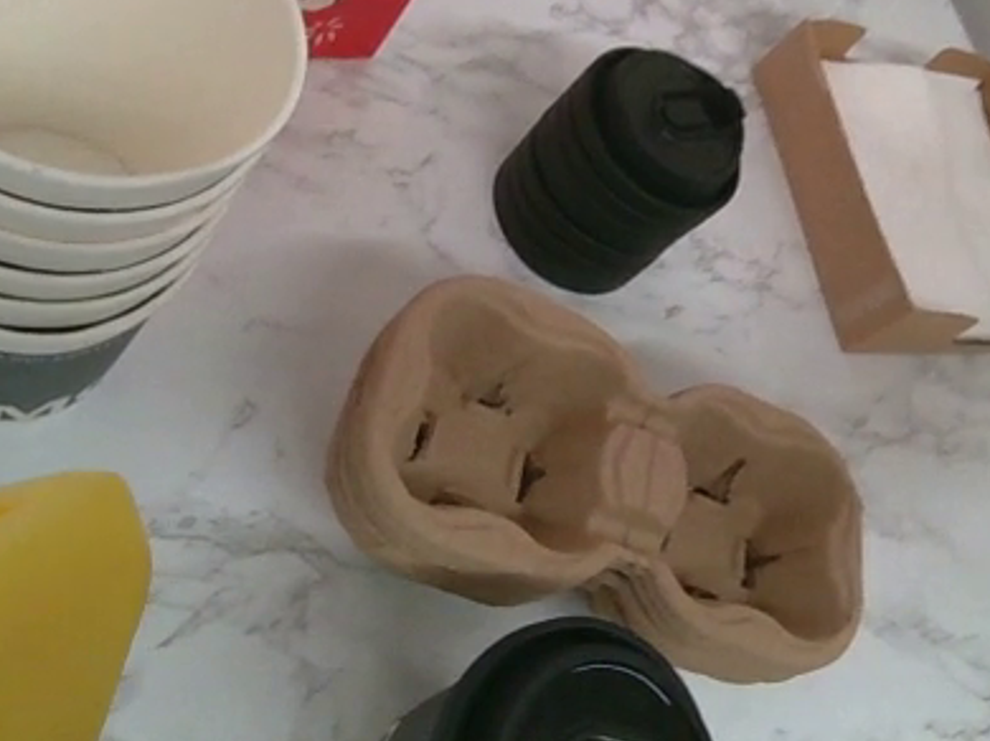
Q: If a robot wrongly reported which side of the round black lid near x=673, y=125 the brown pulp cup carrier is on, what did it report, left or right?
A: right
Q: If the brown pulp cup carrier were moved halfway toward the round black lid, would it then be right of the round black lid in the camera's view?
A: no
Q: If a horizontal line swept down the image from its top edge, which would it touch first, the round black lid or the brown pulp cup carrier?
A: the round black lid
